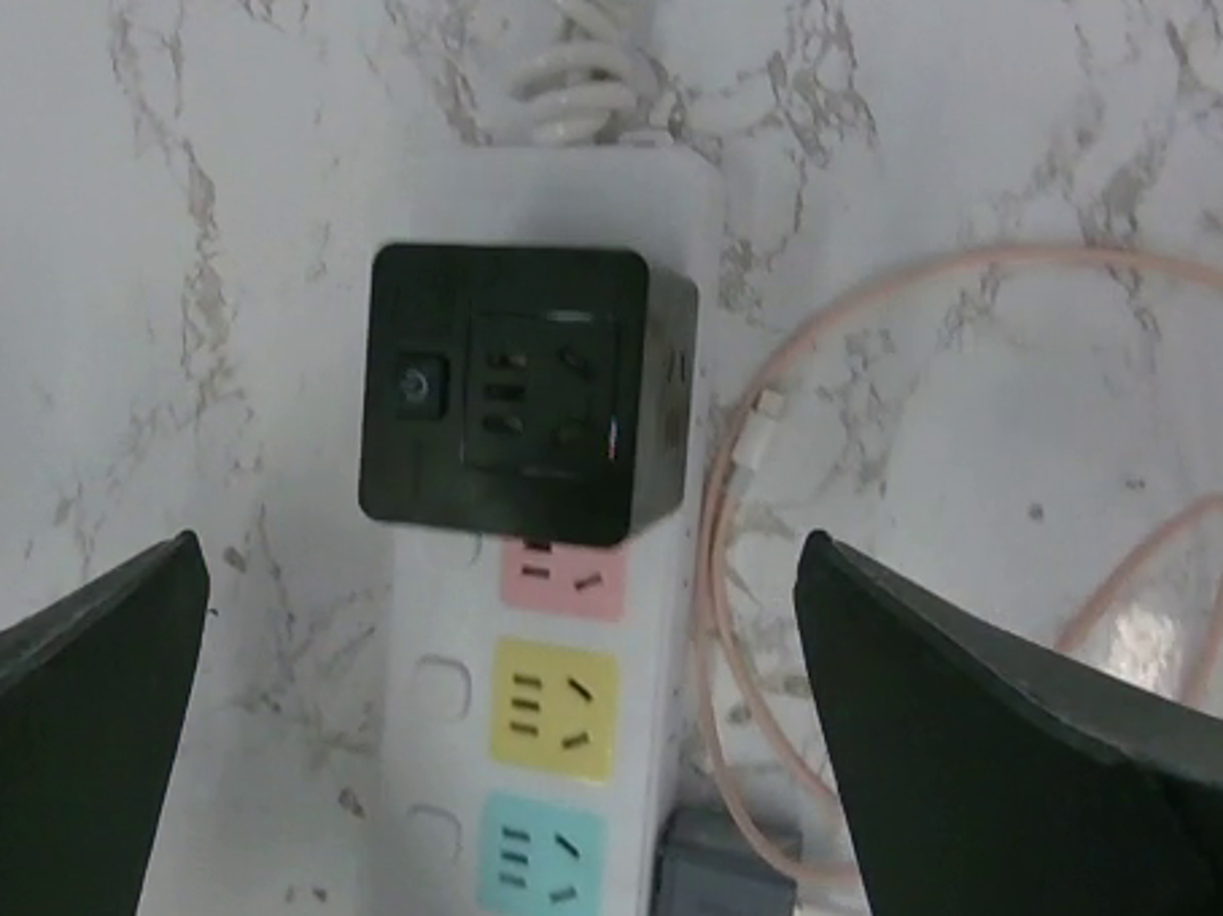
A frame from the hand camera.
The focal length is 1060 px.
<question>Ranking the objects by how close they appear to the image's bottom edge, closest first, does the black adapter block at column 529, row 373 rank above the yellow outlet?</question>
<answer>no</answer>
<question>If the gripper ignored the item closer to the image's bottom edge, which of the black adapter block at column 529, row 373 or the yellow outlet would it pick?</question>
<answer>the black adapter block</answer>
